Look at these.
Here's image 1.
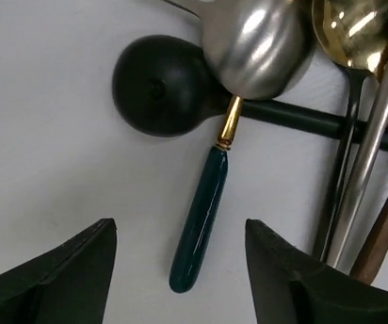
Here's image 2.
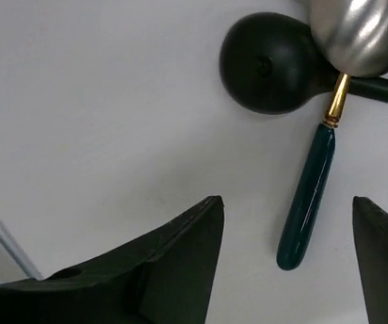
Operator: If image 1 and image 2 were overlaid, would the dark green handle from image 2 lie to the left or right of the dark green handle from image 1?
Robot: right
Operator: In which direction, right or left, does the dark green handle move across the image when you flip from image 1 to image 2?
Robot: right
